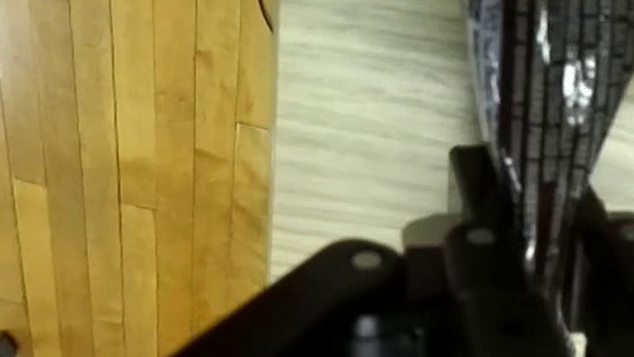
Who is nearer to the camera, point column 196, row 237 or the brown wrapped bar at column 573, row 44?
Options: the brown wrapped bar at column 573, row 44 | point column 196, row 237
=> the brown wrapped bar at column 573, row 44
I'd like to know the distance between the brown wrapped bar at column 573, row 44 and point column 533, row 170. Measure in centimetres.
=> 2.3 centimetres.
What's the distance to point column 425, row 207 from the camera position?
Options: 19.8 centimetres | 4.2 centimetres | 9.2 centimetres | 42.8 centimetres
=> 19.8 centimetres
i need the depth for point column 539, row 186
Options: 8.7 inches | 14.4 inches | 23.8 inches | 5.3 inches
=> 5.3 inches
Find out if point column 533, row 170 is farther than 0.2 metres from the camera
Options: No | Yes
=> No
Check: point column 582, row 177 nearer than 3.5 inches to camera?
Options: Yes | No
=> No
